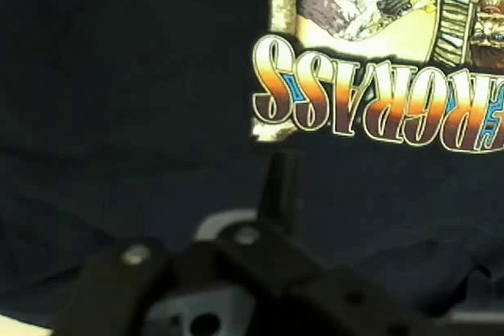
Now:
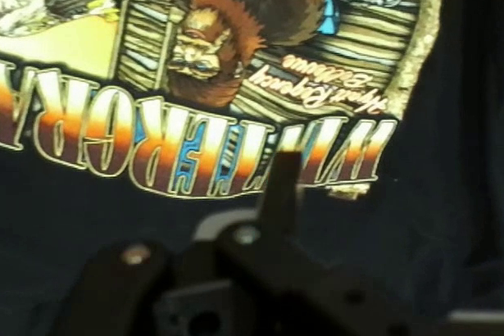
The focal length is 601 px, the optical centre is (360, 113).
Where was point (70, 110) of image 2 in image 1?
[397, 94]
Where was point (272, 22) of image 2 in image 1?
out of view
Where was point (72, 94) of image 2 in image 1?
[398, 80]
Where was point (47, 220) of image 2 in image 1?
[370, 191]
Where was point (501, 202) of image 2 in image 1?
out of view
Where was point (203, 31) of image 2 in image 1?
[499, 6]
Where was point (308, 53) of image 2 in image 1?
out of view
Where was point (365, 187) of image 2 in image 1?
out of view
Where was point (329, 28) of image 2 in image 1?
out of view
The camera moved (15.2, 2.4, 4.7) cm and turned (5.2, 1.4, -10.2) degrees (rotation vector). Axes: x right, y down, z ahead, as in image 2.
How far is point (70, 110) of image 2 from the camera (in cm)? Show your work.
Match in image 1: (397, 94)
Lens distortion: small
With the camera's turn undone = (397, 94) rotated by (-5.2, -1.4, 10.2) degrees = (380, 154)
Shift in x = 380 - 70 = 310 px
Pixels from centre = 380 - 360 = 20 px
Depth = (focal length · move right - pixels from centre · move ahead) / shift = (601 · 15.2 - 20 · 4.7) / 310 = (9135.2 - 94) / 310 = 9041.2 / 310 = 29.2 cm
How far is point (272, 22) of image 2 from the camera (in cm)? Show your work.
Match in image 1: out of view, so can't triangulate
Estimated depth ≈ 29.0 cm
